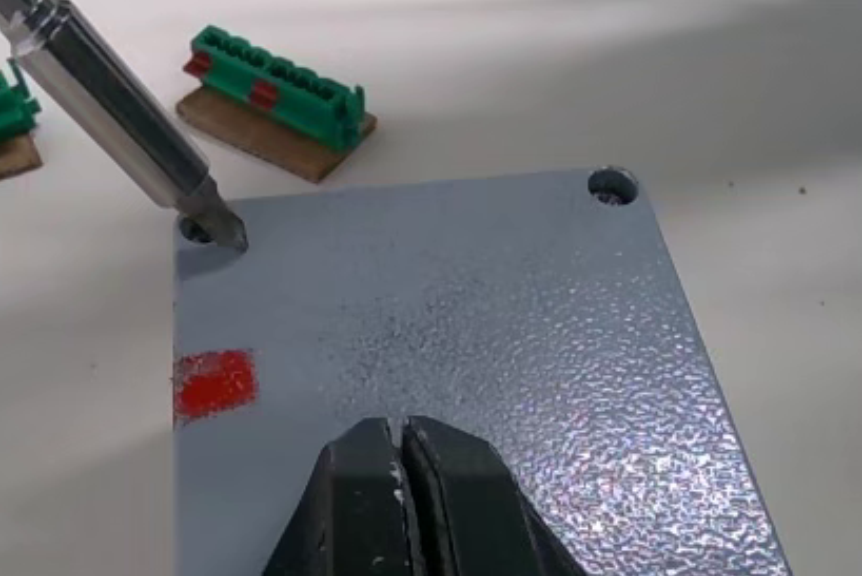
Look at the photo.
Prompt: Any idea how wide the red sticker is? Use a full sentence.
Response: The real-world width of the red sticker is close to 1.1 centimeters.

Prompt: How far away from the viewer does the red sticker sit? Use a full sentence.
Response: The red sticker lies at roughly 10.6 centimeters from the camera.

